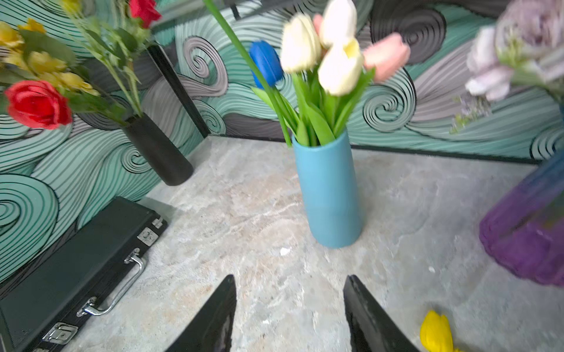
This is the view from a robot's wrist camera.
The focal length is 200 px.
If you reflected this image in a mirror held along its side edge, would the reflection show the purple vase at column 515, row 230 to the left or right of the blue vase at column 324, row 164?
Left
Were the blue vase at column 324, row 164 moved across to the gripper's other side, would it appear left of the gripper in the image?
Yes
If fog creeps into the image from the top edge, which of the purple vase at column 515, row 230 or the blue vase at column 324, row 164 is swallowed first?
The blue vase
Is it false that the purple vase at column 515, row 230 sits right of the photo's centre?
No
